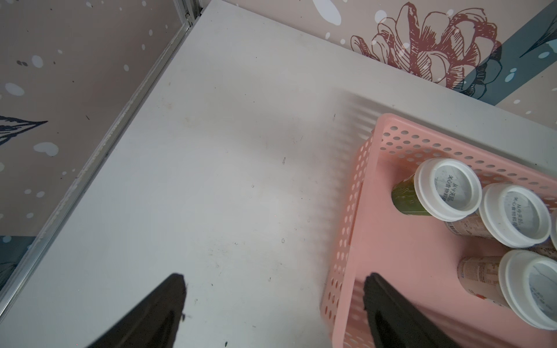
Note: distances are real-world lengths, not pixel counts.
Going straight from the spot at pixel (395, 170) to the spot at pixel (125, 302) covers 0.410 metres.
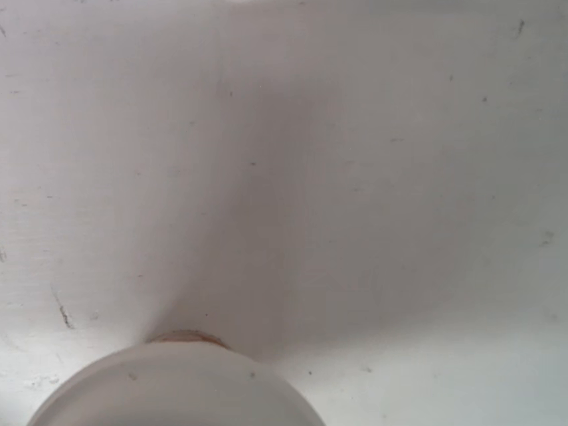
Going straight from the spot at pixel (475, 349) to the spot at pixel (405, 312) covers 0.027 metres.
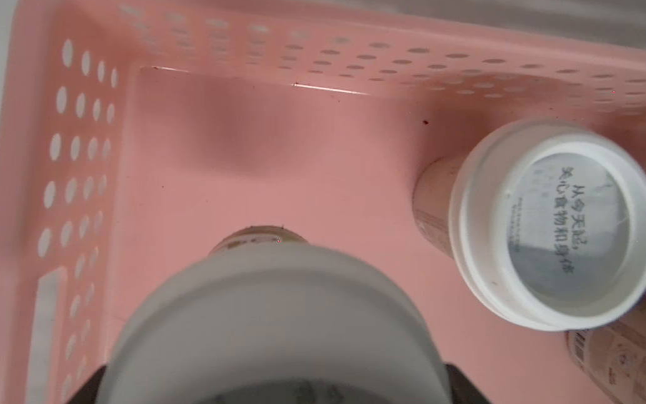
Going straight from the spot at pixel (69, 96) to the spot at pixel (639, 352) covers 0.255 metres.
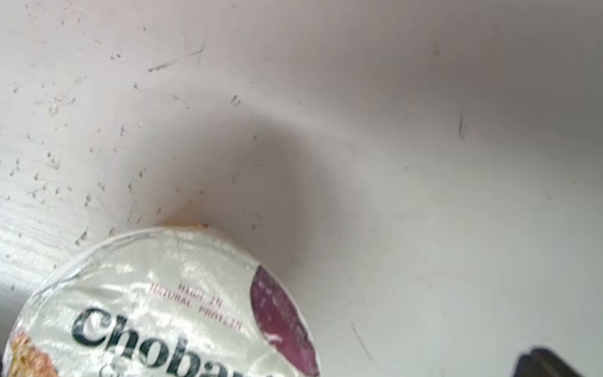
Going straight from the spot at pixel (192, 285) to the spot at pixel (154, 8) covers 0.101 metres.
